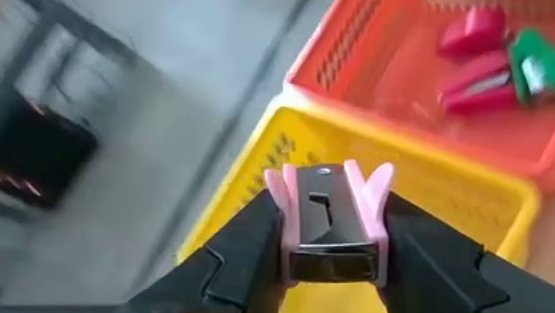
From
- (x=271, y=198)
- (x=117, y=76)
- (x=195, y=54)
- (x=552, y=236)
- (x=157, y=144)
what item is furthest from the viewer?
(x=117, y=76)

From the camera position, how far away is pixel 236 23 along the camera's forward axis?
2.11m

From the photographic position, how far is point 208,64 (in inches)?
82.31

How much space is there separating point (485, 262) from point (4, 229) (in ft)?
9.85

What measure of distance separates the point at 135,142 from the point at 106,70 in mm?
723

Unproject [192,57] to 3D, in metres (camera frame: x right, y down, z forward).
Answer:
(-0.408, -0.478, 2.219)

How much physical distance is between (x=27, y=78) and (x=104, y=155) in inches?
22.98

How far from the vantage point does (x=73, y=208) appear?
2.29 metres

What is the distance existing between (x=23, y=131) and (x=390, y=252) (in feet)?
7.88

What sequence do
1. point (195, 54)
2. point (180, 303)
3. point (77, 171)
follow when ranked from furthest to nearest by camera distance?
point (77, 171) > point (195, 54) > point (180, 303)

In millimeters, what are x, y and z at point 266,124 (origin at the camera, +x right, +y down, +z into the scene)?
(-6, -18, 264)

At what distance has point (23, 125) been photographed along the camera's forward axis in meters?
2.16

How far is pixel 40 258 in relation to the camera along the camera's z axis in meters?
2.26

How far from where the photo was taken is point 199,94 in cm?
202.7

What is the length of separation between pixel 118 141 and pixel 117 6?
1.28m

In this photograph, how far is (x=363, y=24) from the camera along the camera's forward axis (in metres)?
0.28

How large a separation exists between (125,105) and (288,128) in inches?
90.91

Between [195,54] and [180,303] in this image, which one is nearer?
[180,303]

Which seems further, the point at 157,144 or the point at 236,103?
the point at 157,144

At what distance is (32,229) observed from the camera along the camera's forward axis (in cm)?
244.6

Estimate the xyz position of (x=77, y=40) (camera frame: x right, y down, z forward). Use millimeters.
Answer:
(-1106, -643, 2546)

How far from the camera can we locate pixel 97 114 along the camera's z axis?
2528mm
